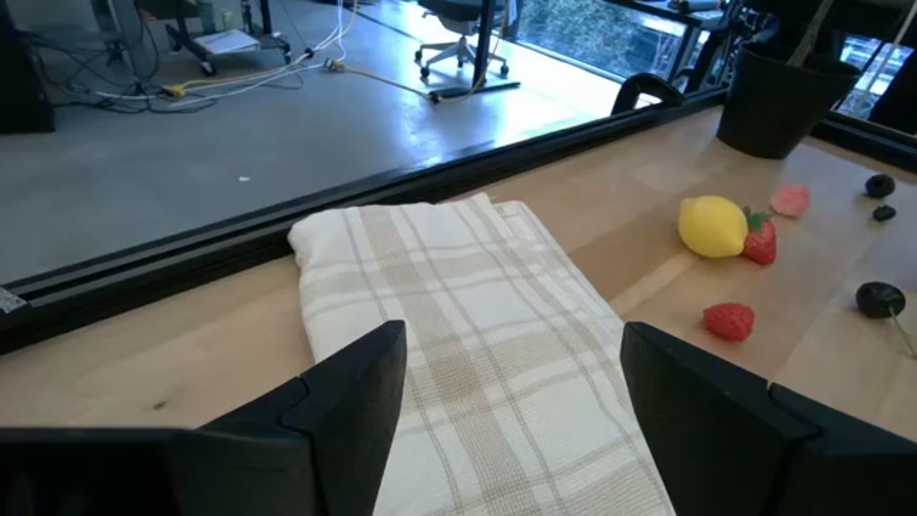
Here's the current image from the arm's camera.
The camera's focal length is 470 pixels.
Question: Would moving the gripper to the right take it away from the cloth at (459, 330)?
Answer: Yes

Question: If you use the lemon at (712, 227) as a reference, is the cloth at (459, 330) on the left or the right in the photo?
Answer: Left

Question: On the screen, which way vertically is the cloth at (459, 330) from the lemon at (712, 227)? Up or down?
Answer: Down

